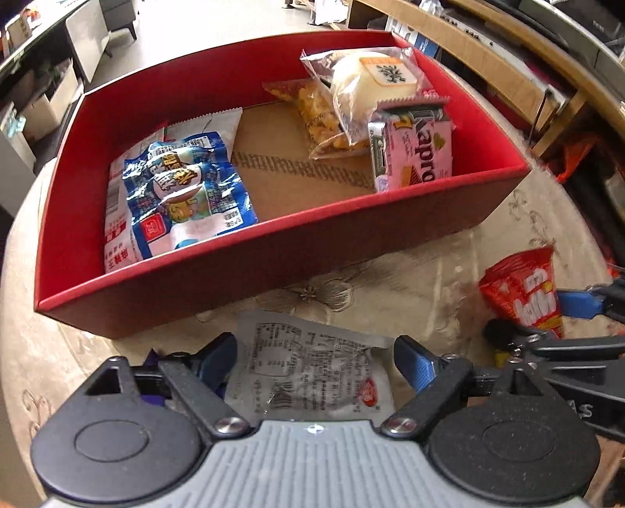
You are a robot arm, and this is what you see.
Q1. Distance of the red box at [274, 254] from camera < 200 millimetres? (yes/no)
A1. Yes

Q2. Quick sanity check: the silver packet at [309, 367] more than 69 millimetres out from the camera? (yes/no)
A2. Yes

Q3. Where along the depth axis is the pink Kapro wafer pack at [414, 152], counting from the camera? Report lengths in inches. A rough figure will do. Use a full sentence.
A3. The pink Kapro wafer pack at [414, 152] is at a depth of 6 inches.

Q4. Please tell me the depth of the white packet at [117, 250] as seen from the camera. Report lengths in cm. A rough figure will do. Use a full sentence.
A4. The white packet at [117, 250] lies at roughly 15 centimetres from the camera.

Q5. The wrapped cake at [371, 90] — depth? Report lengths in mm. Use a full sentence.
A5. The estimated depth of the wrapped cake at [371, 90] from the camera is 148 millimetres.

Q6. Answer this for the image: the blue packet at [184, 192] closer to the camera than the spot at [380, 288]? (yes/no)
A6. Yes

